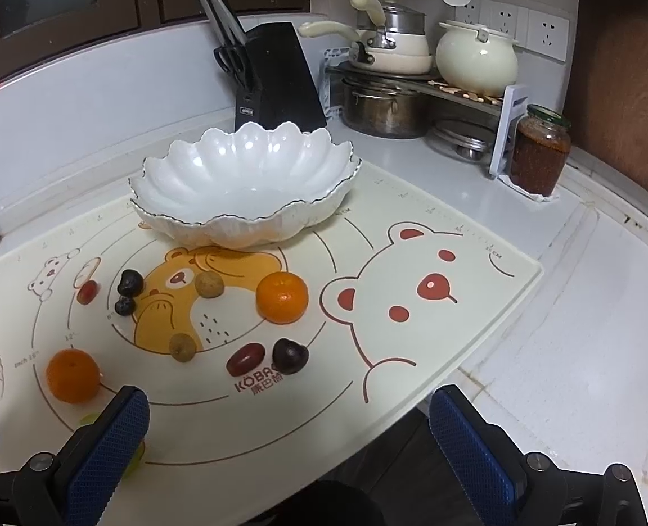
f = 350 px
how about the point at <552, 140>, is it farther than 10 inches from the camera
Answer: yes
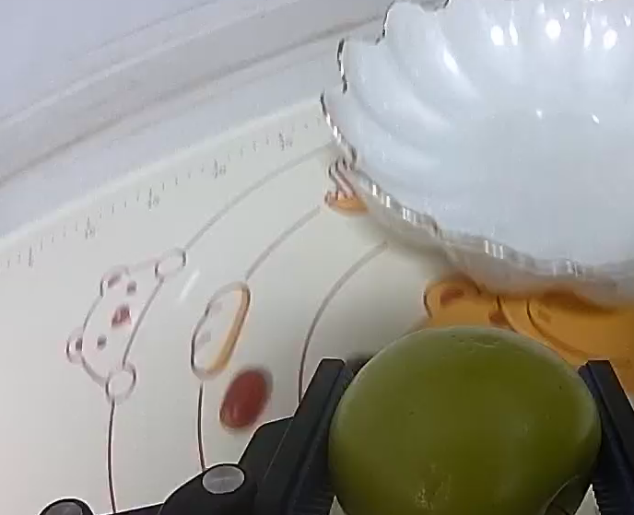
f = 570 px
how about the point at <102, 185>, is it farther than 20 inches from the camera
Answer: no
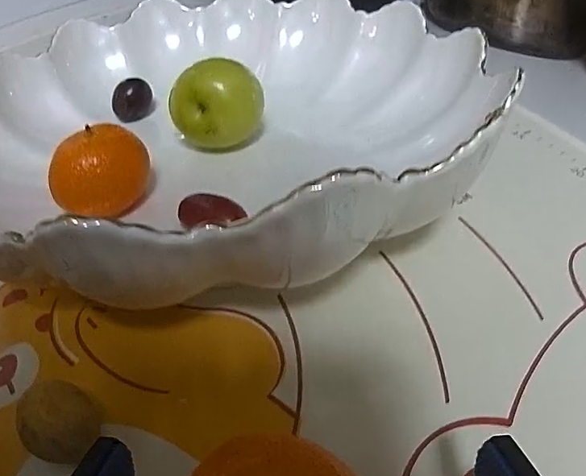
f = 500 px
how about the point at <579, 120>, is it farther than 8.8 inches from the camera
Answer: yes
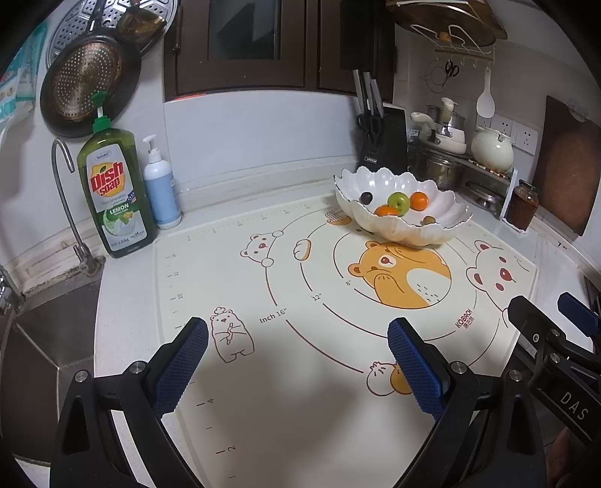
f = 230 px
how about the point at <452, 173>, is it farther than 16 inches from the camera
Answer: yes
